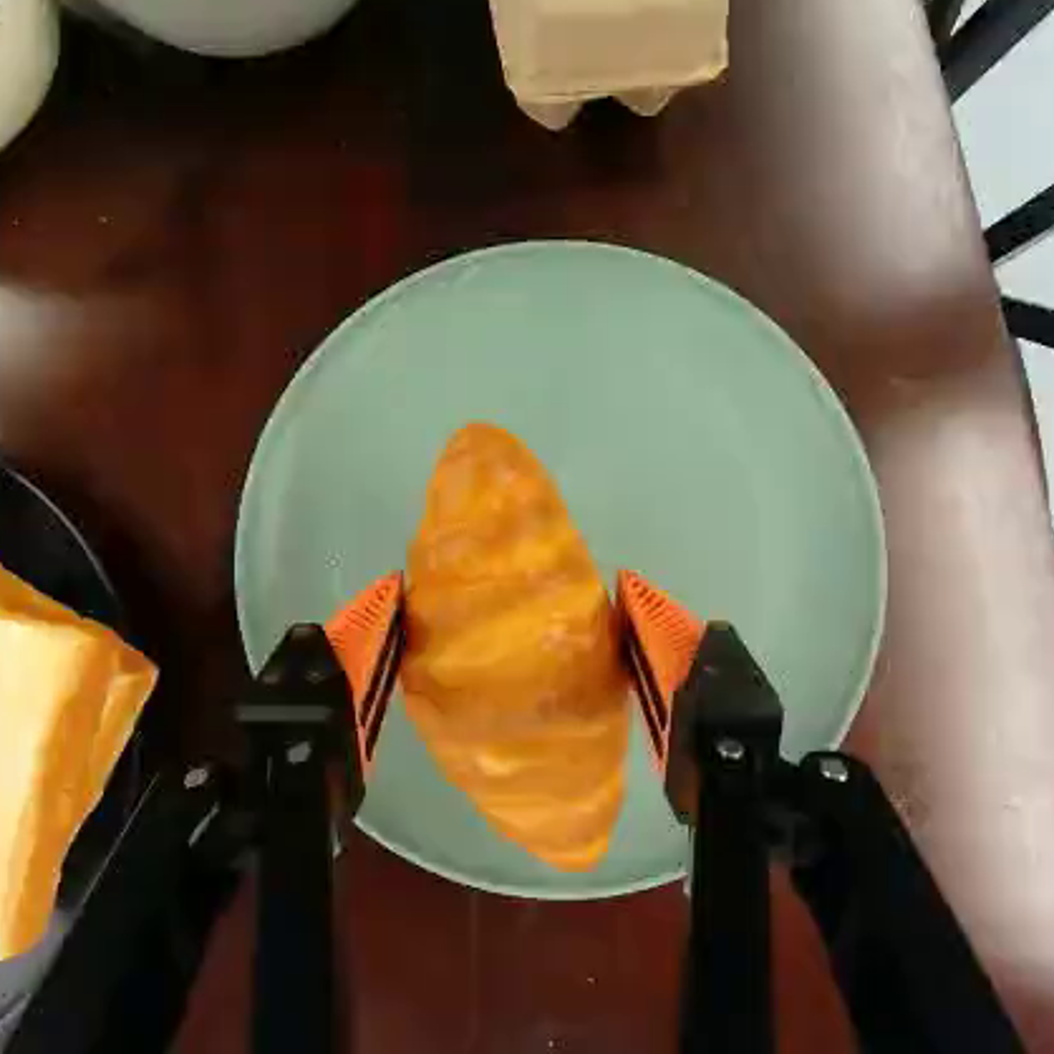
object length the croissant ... 11.0 cm
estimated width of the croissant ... 6.0 cm
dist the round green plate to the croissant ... 14.6 cm
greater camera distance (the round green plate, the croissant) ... the round green plate
